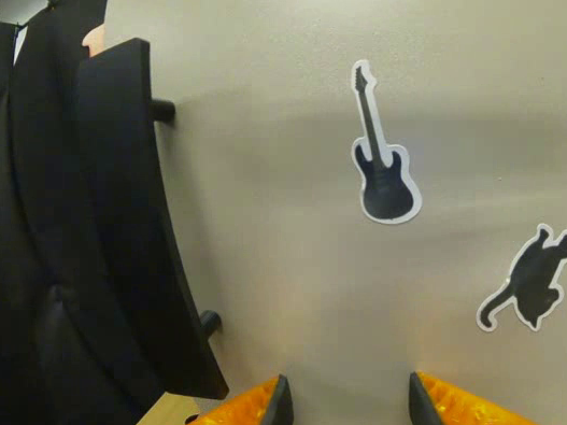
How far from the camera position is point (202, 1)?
12.4 cm

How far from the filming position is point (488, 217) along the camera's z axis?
11.5cm

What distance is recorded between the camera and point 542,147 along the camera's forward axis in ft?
0.341

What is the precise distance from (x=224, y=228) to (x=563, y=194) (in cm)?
14.0

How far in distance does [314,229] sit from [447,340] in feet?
0.262

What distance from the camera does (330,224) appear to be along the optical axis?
13.0 cm

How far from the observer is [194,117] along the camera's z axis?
135 millimetres

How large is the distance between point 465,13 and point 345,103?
6.6cm

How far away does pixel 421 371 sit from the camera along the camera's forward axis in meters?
0.133

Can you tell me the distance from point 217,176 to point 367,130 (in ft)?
0.202

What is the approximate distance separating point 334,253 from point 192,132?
0.262ft

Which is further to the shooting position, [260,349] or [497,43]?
[260,349]

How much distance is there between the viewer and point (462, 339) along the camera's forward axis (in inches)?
4.97

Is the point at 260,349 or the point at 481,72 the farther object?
the point at 260,349

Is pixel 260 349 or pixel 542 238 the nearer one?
pixel 542 238

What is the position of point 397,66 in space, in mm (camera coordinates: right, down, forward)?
(40, -62, 112)

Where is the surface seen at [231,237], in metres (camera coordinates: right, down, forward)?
(-0.021, 0.011, 0.141)

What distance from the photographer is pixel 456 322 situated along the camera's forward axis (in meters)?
0.125

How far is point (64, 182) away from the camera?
648 millimetres

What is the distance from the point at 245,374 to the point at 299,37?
0.174 metres

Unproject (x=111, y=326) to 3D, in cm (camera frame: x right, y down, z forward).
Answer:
(-40.0, 28.2, 67.9)
